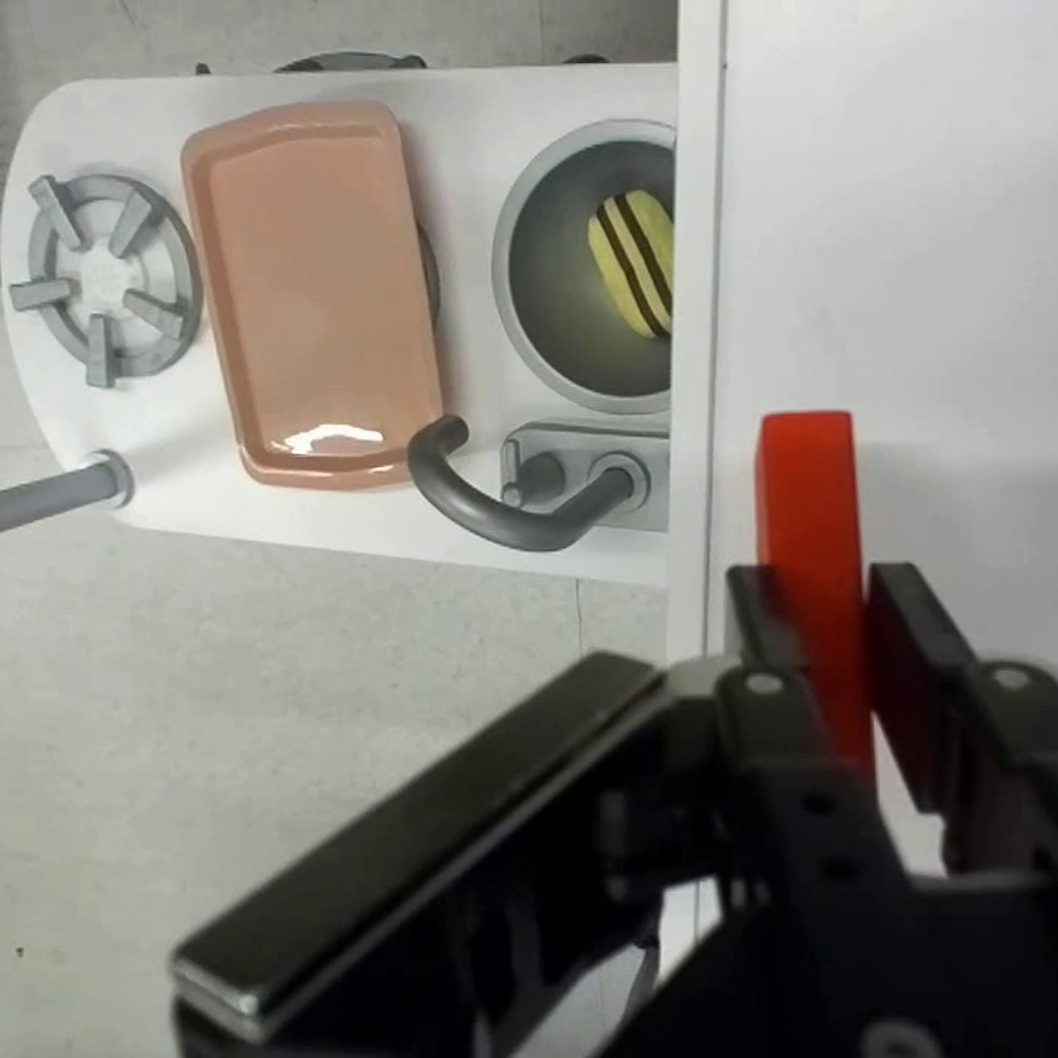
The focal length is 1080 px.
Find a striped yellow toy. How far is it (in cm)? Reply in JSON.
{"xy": [629, 225], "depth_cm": 64.4}
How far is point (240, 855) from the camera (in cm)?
146.9
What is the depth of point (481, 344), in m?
0.67
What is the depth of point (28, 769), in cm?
155.4
